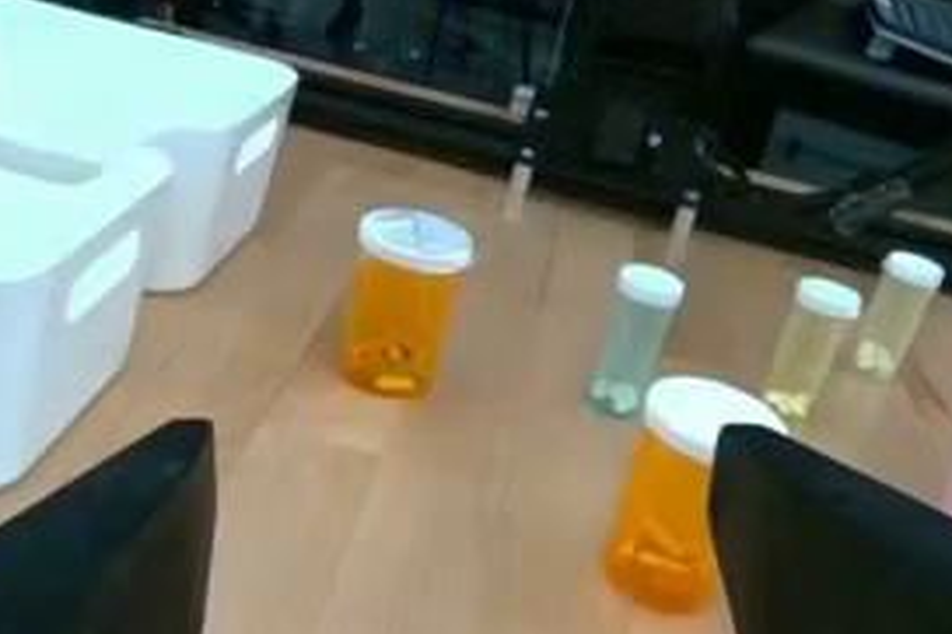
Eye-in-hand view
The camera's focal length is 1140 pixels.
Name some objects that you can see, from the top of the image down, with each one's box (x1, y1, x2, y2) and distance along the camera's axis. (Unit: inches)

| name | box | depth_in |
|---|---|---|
| yellow vial | [340, 210, 472, 399] | 17.3 |
| yellow vial | [854, 252, 945, 378] | 21.6 |
| green vial | [588, 263, 686, 417] | 18.1 |
| yellow vial | [763, 277, 861, 431] | 19.7 |

